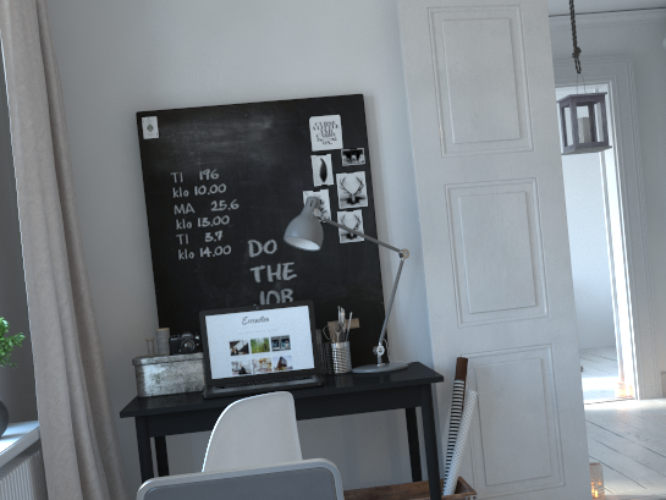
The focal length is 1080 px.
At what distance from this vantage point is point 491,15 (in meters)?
4.62

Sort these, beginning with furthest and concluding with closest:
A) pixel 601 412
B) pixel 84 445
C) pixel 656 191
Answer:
pixel 656 191 → pixel 601 412 → pixel 84 445

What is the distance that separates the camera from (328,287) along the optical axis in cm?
461

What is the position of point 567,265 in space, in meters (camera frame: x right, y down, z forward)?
(1.02, 0.07, 4.65)

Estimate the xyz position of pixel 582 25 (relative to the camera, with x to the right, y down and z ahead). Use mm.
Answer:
(1797, -1618, 7814)

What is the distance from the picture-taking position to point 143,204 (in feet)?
15.2

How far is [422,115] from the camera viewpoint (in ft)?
14.9

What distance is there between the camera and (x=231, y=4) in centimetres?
467

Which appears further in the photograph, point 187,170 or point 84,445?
point 187,170

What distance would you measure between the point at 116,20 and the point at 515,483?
2577 millimetres

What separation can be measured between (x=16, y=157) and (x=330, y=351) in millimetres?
1423

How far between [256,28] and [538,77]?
122 centimetres

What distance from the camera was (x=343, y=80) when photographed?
469 centimetres

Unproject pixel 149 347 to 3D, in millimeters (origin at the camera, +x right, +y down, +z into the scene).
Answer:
(-731, 392, 4363)

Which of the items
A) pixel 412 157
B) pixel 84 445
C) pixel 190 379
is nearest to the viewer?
pixel 84 445

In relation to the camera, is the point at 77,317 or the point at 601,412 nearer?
the point at 77,317

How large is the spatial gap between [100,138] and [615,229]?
4529mm

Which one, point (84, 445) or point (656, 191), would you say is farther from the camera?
point (656, 191)

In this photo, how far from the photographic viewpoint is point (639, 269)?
7787 millimetres

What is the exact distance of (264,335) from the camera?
4.26 meters

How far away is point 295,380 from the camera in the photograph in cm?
410

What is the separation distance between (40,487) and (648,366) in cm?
517

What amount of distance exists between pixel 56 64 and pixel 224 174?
2.61 feet
